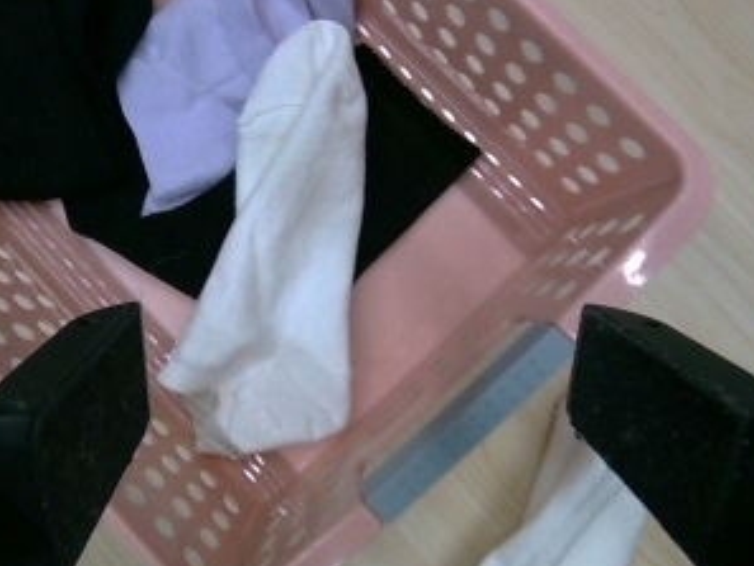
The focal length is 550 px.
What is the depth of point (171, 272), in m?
0.24
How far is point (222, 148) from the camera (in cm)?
24.0
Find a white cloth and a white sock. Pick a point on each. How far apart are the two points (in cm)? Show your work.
White cloth: at (559, 564), depth ≈ 22.6 cm
White sock: at (257, 369), depth ≈ 23.3 cm
Offset in the image plane ≈ 14.8 cm
Depth offset = 23.3 − 22.6 = 0.7 cm
Total distance = √(offset in the image plane² + depth offset²) = √(14.8² + 0.7²) = 14.8 cm
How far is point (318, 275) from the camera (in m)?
0.23
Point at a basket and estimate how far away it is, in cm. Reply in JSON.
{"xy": [572, 209], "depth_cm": 23.2}
